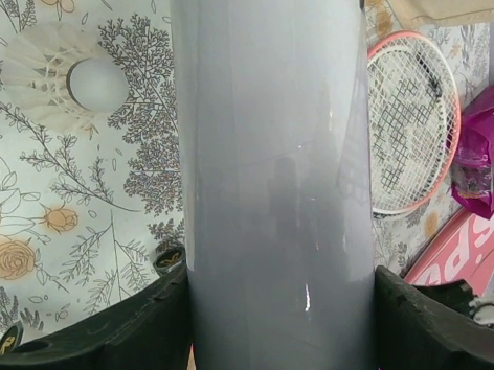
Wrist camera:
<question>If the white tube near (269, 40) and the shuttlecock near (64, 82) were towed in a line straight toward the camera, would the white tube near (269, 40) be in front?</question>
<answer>yes</answer>
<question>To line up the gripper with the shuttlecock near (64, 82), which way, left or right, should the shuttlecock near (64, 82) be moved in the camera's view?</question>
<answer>right</answer>
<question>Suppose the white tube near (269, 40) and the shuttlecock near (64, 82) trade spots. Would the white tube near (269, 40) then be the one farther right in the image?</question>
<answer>no</answer>
